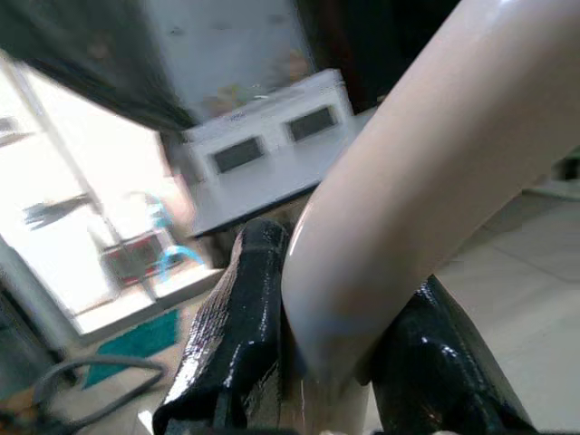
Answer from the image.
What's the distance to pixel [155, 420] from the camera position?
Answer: I'd estimate 5.9 cm.
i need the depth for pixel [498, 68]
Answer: The depth is 6.2 cm.
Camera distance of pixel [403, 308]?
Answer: Around 6.3 cm.
